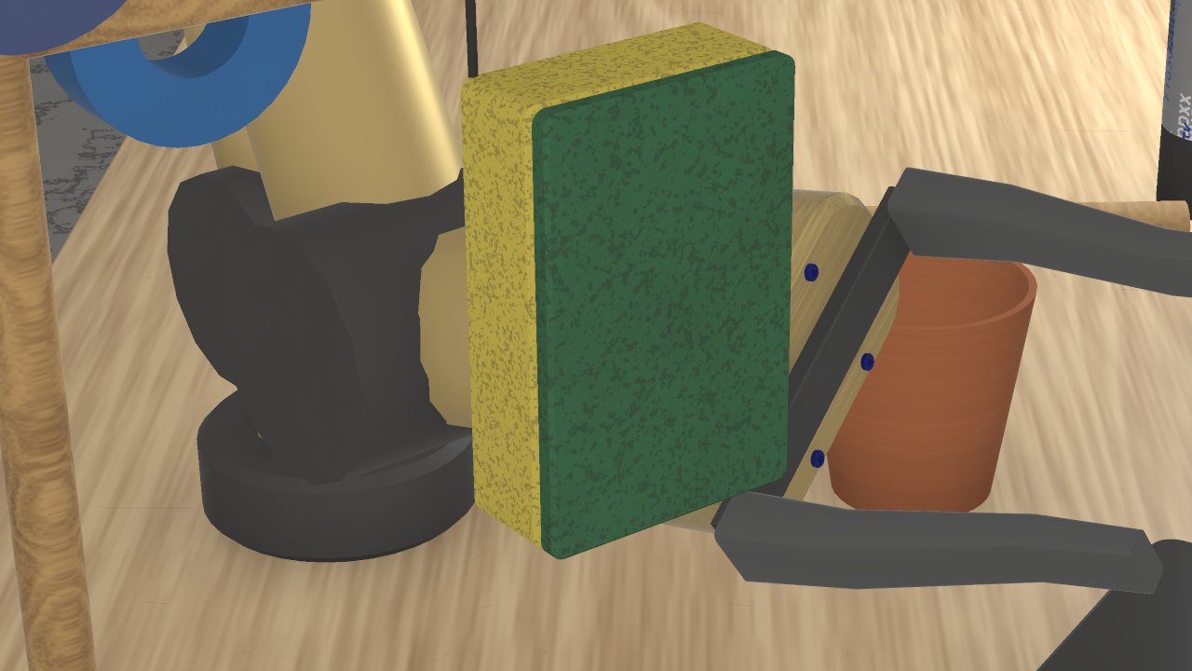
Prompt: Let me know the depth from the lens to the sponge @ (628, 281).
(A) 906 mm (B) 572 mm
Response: (B) 572 mm

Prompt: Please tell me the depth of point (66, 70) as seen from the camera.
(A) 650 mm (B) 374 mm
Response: (A) 650 mm

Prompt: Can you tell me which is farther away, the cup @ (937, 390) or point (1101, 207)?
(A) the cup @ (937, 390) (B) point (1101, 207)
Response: (B) point (1101, 207)

